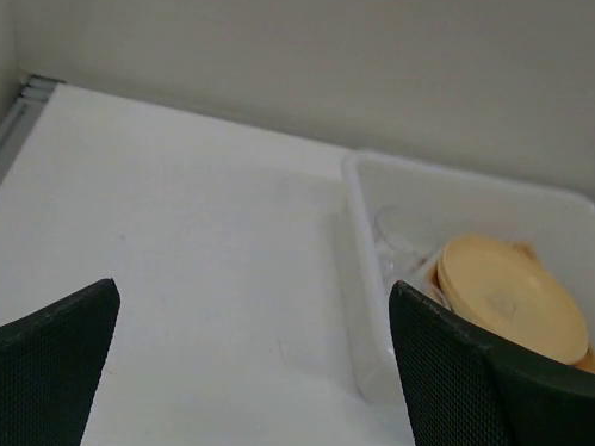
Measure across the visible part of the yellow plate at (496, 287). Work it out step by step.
Actual size ≈ 19.9 cm
Edges: (439, 258), (587, 331)
Size in the image = sqrt((587 - 439)^2 + (331 - 258)^2) = 165 px
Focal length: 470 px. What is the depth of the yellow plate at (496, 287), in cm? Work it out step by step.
Distance from the camera = focal length * actual size / size in the image = 470 * 19.9 / 165 = 56.7 cm
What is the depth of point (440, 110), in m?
0.771
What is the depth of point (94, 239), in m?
0.539
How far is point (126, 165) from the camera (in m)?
0.635
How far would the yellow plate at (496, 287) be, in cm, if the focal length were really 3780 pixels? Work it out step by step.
Distance from the camera = focal length * actual size / size in the image = 3780 * 19.9 / 165 = 455.9 cm
